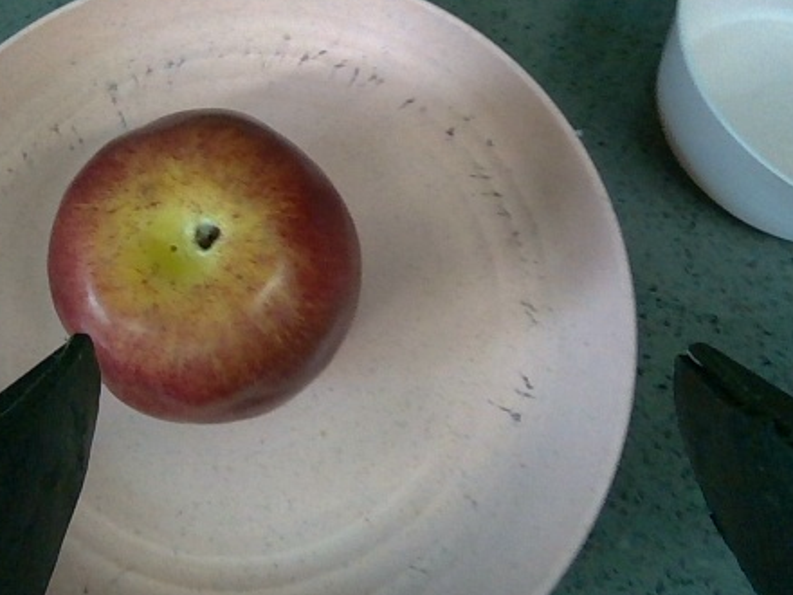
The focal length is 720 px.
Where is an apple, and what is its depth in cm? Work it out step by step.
Position in the image: (204, 249)
Edges: (117, 138), (294, 393)
Size in pixels = √((294 − 117)² + (393 − 138)²) = 310 px
Actual size ≈ 7.4 cm
Distance from the camera = focal length × actual size ÷ size in pixels = 720 × 7.4 ÷ 310 = 17.2 cm
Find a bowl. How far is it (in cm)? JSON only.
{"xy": [777, 67], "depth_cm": 26.0}
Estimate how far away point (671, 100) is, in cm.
23.0
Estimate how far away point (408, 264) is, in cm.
23.1
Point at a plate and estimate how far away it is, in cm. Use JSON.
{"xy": [420, 493], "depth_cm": 20.3}
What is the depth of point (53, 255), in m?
0.166
